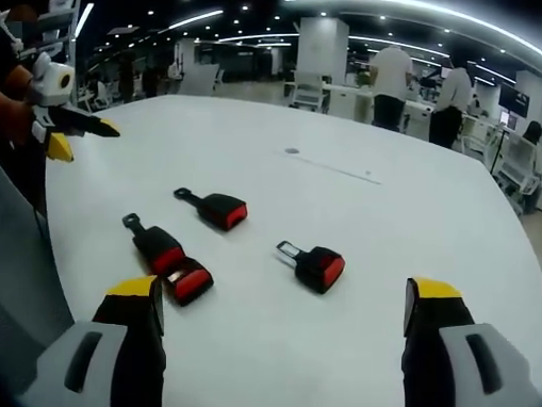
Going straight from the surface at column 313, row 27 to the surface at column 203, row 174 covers 5.8 metres.
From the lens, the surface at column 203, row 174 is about 0.5 metres away.
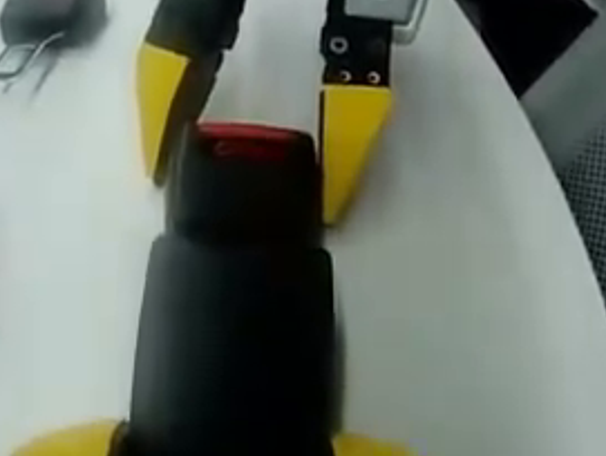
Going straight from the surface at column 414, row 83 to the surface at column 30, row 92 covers 0.2 metres.
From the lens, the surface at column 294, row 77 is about 0.2 metres away.
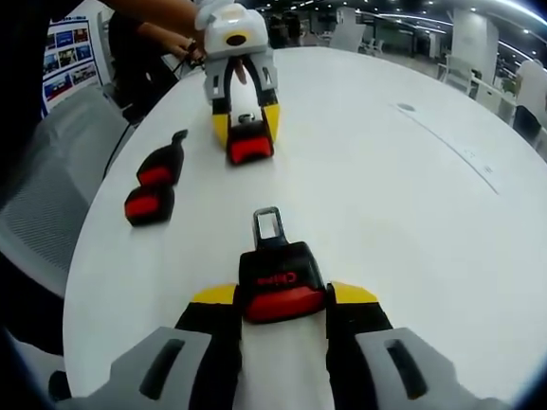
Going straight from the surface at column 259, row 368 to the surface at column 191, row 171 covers 0.2 metres.
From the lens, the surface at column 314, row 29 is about 3.6 metres away.
